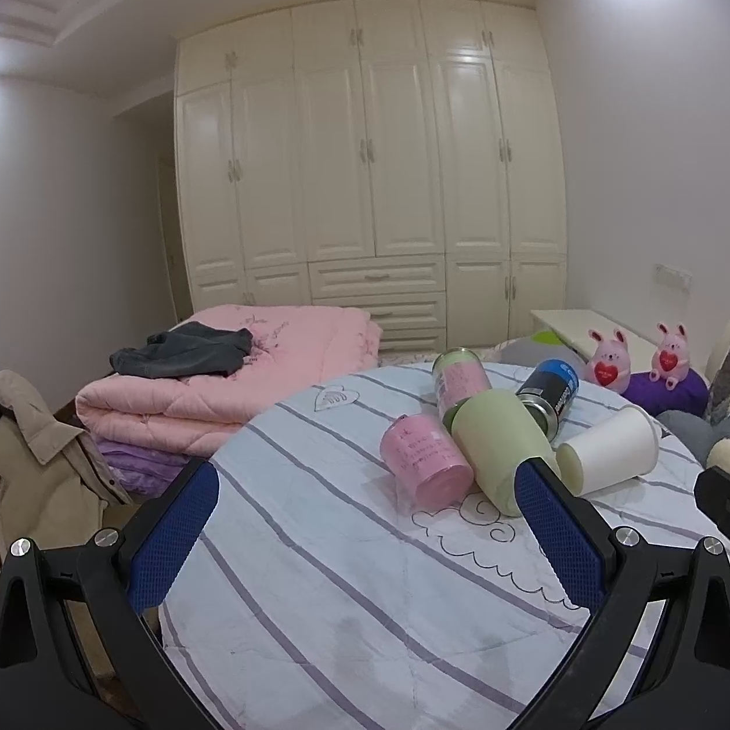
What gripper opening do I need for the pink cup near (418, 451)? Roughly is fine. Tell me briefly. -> About 6 cm, judging by the image.
